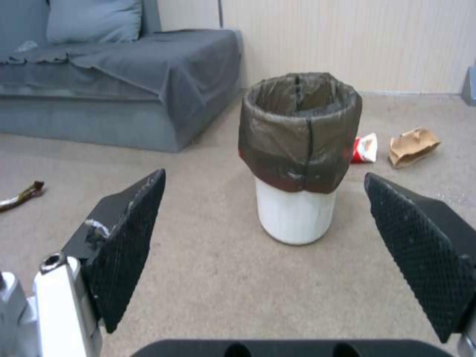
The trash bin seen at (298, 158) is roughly 255 mm across.
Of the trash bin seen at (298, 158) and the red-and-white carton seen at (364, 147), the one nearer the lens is the trash bin.
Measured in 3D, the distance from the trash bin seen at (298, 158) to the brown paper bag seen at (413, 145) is 615 mm.
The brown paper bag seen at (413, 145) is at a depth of 842 mm.
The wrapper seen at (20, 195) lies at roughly 845 mm from the camera.
